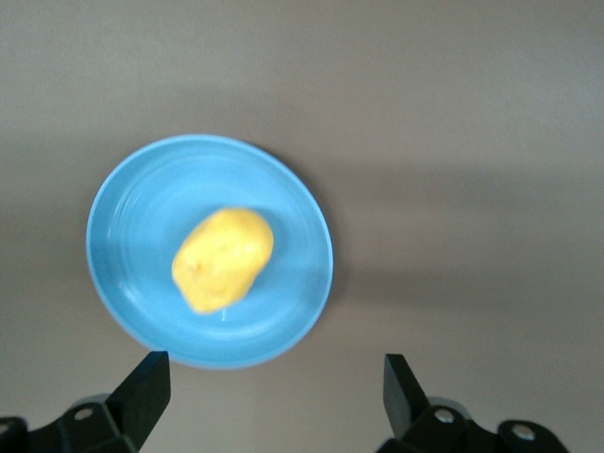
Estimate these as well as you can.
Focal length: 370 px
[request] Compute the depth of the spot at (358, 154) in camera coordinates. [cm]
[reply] ~28.8 cm.
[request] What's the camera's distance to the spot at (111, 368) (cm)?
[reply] ~35.7 cm.
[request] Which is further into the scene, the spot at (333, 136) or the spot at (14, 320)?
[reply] The spot at (14, 320).
